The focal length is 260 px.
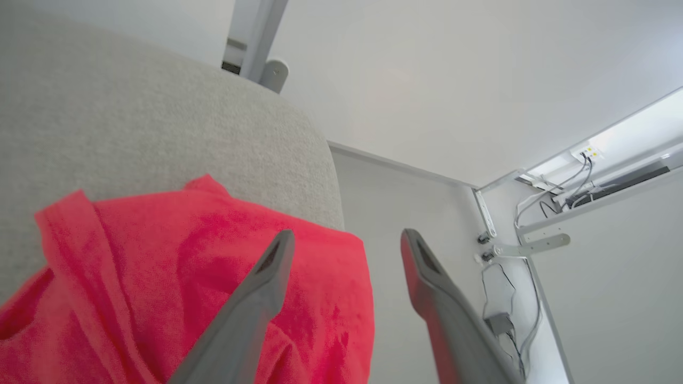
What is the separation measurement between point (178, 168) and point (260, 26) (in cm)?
31.7

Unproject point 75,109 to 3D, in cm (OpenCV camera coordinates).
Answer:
(-22.9, -7.0, 21.8)

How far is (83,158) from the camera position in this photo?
0.203m

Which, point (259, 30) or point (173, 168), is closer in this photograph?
point (173, 168)

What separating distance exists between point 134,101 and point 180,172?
8.5cm

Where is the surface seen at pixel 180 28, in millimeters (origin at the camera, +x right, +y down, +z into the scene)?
(-234, -236, 377)

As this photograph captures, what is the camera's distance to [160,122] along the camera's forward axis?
0.831ft

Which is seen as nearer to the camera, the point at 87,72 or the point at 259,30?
the point at 87,72

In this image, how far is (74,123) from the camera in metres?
0.212

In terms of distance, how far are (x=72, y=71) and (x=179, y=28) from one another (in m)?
0.191

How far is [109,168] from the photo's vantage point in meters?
0.211

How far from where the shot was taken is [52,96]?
0.213m

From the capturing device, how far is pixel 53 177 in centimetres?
18.5

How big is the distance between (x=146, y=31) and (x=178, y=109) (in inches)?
8.18

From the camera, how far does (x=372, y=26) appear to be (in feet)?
1.594

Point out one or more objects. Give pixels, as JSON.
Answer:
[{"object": "red garment", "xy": [160, 256]}]

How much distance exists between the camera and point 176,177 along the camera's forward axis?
238 mm
